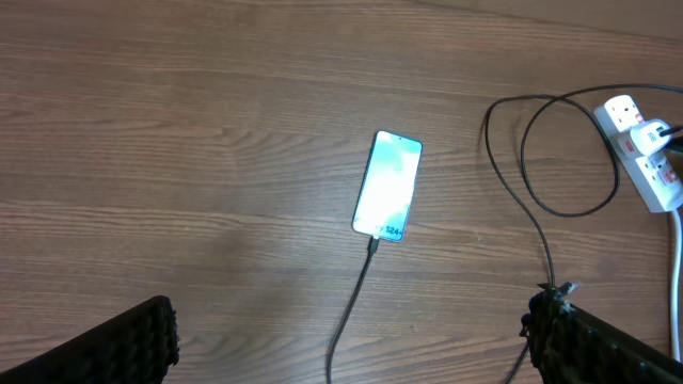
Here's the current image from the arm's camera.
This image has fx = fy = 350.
The phone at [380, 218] lies to the gripper's right.
Looking down the gripper's axis, the fingertips are behind the phone by 0.37 metres.
